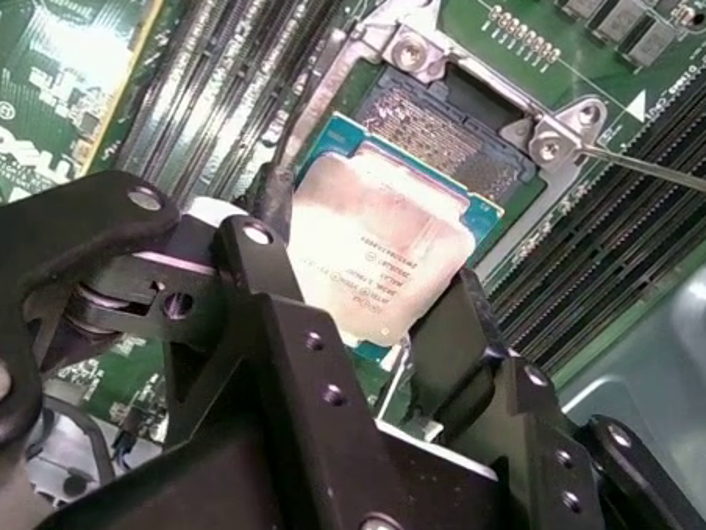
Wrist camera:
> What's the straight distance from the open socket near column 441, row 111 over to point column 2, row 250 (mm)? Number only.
122
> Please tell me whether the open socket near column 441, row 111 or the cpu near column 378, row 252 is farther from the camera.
open socket
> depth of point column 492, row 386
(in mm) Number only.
125
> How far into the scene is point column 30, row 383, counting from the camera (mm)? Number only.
64
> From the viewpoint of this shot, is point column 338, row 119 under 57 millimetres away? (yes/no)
No.
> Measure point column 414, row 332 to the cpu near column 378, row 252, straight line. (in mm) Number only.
27
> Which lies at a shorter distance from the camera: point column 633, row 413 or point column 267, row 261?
point column 267, row 261
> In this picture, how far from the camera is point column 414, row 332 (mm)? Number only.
162
